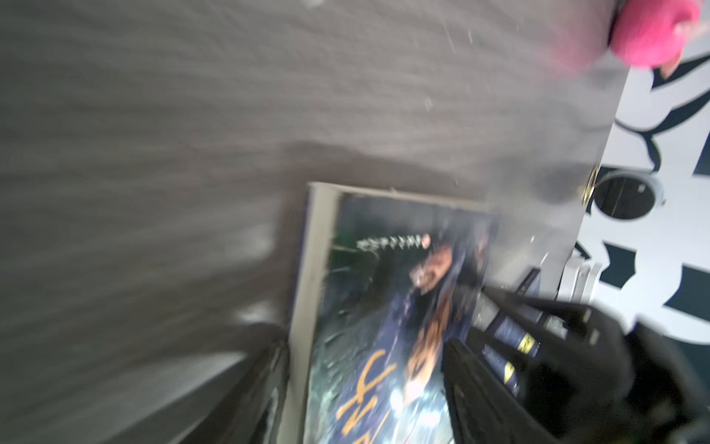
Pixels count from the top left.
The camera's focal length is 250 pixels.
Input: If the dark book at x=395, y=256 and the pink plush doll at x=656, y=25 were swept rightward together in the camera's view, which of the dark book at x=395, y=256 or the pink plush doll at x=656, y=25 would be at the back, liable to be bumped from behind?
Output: the dark book
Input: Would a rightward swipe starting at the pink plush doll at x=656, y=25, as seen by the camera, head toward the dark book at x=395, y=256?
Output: no
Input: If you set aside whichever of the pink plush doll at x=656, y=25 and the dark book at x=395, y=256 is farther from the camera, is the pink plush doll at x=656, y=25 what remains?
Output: no
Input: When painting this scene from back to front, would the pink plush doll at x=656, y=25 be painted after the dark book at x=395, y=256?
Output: no
